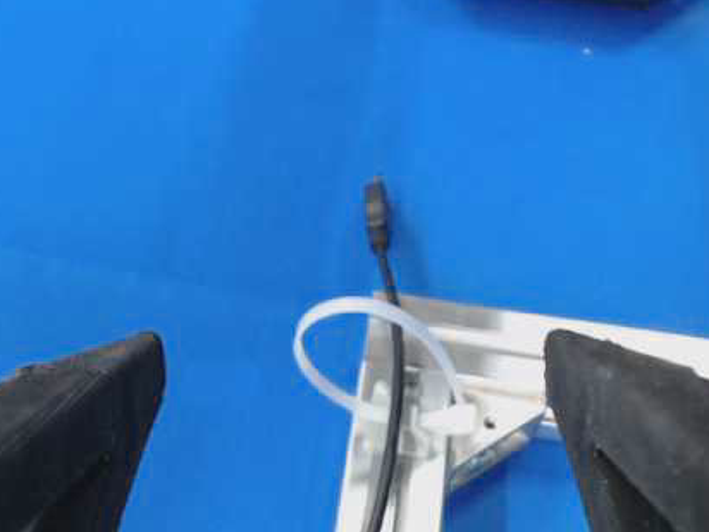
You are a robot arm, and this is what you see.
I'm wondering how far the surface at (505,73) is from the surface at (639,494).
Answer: ~36.3 centimeters
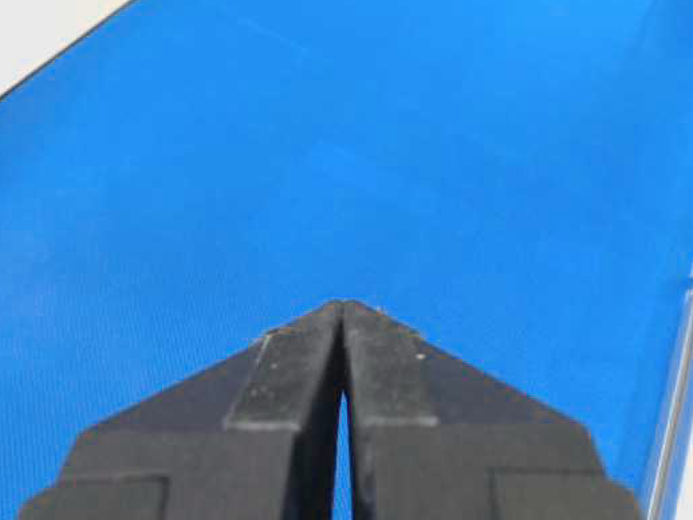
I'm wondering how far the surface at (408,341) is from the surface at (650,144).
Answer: ~31.1 centimeters
